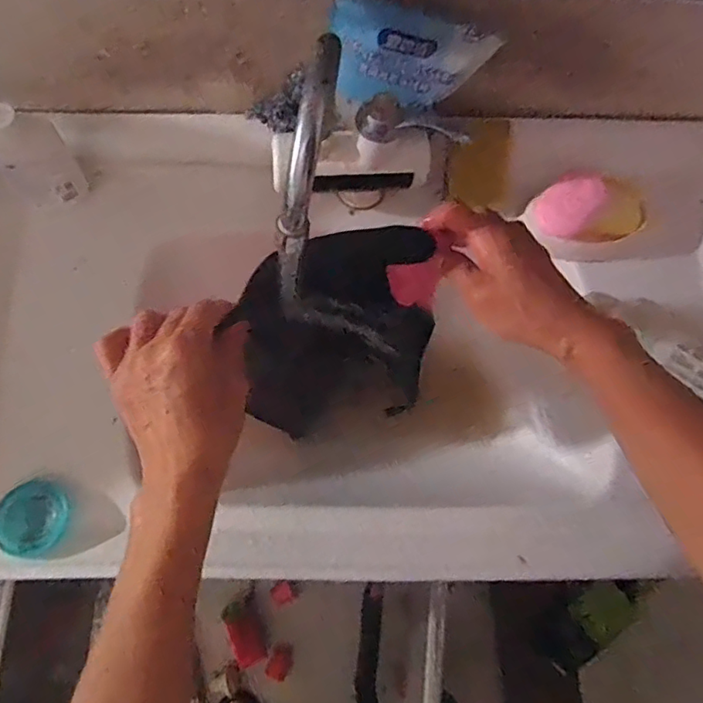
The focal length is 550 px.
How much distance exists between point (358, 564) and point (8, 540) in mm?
297

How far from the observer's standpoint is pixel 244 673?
1151 millimetres

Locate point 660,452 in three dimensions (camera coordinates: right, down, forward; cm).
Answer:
(18.6, 5.9, 36.5)

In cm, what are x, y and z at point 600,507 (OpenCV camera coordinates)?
(22.0, 13.8, 53.5)

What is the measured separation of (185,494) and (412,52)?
39.6cm

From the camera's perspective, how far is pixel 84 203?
1.812 feet

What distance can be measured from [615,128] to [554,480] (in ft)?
1.244

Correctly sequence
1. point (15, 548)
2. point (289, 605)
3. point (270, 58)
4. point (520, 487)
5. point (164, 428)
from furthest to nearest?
point (289, 605) > point (520, 487) > point (270, 58) > point (15, 548) > point (164, 428)

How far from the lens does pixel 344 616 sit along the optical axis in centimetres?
120.4

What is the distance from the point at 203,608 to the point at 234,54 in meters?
1.063

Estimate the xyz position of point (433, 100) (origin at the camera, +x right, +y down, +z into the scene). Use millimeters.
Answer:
(70, -226, 488)

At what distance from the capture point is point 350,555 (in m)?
0.484

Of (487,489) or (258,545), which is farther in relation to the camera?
(487,489)

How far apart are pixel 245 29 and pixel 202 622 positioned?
3.622 feet

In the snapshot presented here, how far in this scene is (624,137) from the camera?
615mm

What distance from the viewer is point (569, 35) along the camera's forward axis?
503 mm

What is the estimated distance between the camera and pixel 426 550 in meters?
0.507

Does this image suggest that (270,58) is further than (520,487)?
No

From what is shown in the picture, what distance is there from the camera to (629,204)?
0.582 metres

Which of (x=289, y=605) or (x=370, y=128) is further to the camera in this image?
(x=289, y=605)

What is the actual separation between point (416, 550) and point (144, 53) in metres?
0.521

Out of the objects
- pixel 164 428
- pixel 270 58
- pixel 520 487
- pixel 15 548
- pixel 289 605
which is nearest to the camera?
pixel 164 428

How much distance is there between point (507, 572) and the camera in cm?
50.5
